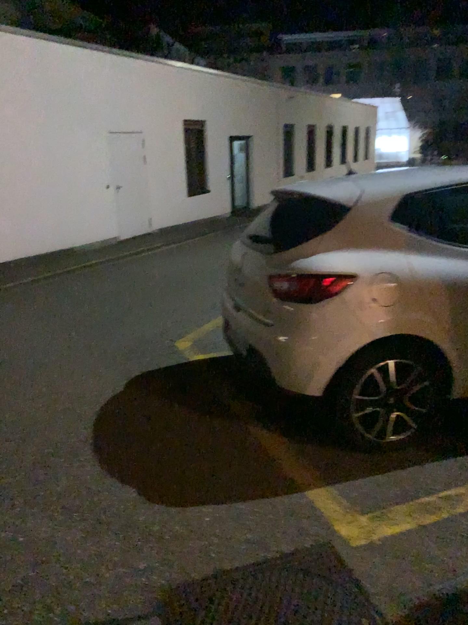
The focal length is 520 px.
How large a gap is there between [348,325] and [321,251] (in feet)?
1.28

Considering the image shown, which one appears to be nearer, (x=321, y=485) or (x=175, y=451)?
(x=321, y=485)

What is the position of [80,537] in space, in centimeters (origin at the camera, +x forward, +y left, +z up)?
(216, 64, -96)

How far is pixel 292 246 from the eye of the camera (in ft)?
9.05

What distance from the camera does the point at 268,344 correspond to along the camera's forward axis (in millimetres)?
2936

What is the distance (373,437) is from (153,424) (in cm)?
127

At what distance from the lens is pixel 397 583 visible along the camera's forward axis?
1814 millimetres

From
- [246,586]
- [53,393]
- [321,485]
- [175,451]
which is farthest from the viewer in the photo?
[53,393]

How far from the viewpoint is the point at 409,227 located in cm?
253

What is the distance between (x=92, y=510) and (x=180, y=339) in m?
2.29

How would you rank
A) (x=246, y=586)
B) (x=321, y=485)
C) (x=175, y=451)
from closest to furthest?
1. (x=246, y=586)
2. (x=321, y=485)
3. (x=175, y=451)

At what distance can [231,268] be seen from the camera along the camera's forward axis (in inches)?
139

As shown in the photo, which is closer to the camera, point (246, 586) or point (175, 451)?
point (246, 586)

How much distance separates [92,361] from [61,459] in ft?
4.69

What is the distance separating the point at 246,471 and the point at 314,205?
1430 mm

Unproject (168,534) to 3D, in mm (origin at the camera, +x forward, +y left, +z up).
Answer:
(2154, 270, -953)

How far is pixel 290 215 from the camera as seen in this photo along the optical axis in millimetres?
2883

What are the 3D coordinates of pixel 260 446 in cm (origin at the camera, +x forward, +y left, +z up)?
(278, -15, -76)

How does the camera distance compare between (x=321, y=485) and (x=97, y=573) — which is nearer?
(x=97, y=573)

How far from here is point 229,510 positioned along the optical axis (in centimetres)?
229

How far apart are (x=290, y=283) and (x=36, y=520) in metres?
1.62

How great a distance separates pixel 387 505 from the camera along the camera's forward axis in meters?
2.25

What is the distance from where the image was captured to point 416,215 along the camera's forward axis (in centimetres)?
254
